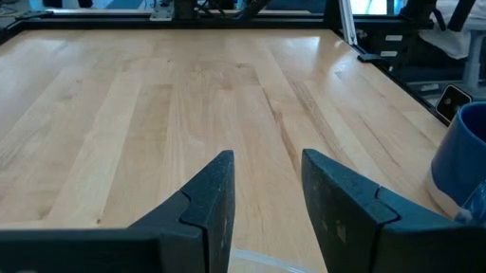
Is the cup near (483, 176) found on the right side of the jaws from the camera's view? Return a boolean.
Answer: True
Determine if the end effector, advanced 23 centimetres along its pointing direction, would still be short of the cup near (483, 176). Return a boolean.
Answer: False
